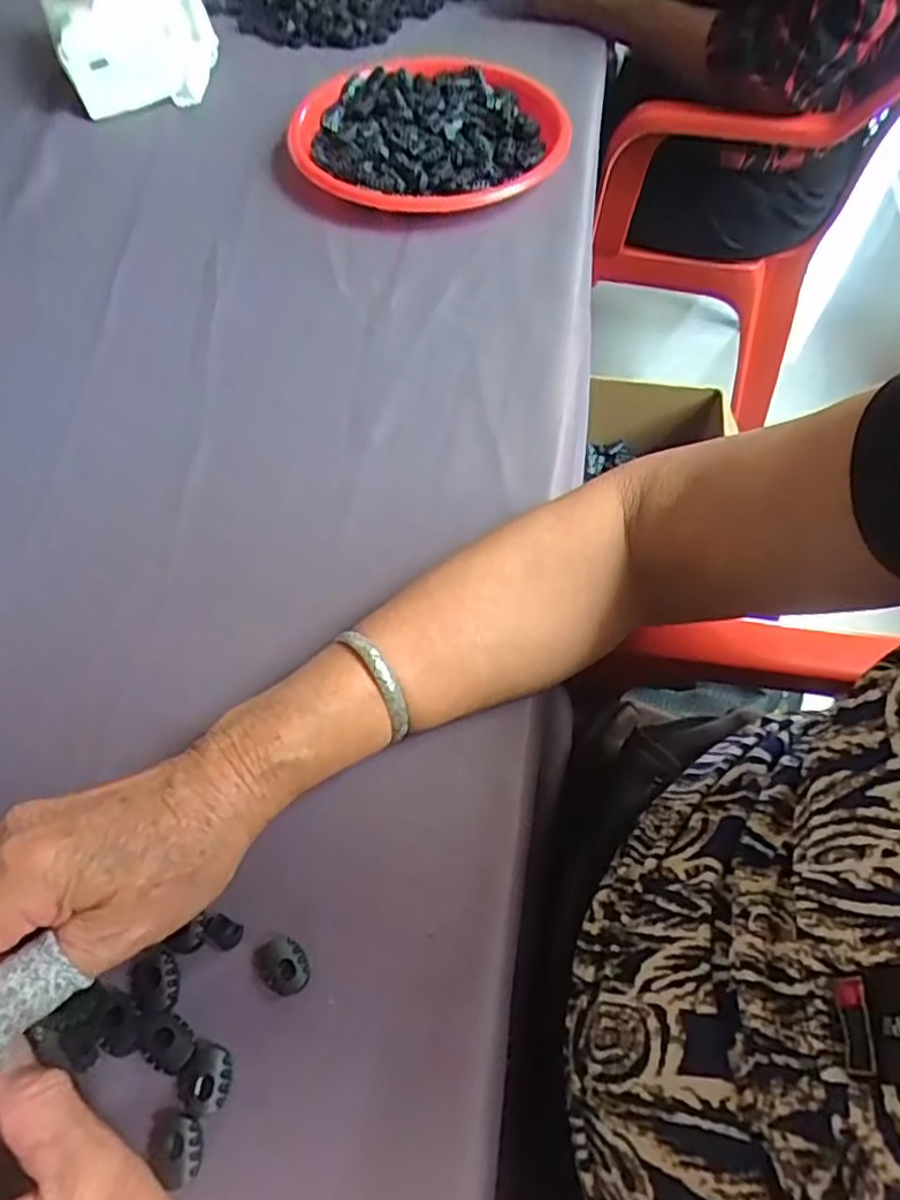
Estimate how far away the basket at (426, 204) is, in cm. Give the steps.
Edges: (284, 137), (573, 135)
Physical size ≈ 23.3 cm
Apparent size = √((573 - 284)² + (137 - 135)²) = 289 px
Focal length ≈ 700 px
Distance from the camera = focal length · physical size / apparent size = 700 · 23.3 / 289 = 56.4 cm
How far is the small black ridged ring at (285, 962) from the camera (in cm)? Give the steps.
Edges: (281, 935), (281, 997)
Physical size ≈ 2.5 cm
Apparent size = 997 - 935 = 62 px
Distance from the camera = focal length · physical size / apparent size = 700 · 2.5 / 62 = 28.2 cm
